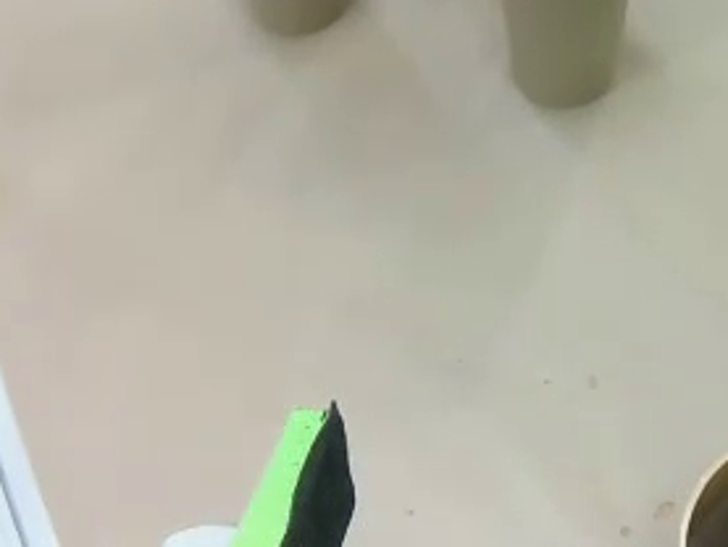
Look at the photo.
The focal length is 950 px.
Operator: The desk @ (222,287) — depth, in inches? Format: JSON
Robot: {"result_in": 21.8}
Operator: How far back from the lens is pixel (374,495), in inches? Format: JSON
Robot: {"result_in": 19.0}
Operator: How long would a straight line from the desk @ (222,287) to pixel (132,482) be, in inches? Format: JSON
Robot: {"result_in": 4.9}
